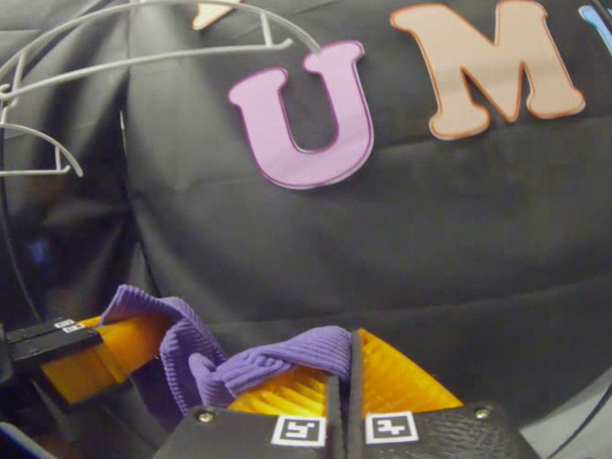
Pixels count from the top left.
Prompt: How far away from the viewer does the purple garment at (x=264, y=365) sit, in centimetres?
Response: 10.7 cm.

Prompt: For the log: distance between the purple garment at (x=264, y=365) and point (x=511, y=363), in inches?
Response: Best guess: 26.0 in.

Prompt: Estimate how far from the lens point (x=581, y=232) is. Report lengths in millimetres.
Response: Roughly 387 mm.

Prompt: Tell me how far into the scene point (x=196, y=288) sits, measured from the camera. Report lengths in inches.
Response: That's 26.2 in.

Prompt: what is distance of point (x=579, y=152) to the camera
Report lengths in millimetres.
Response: Its depth is about 356 mm.

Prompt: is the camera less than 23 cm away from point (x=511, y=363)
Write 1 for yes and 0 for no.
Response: 0

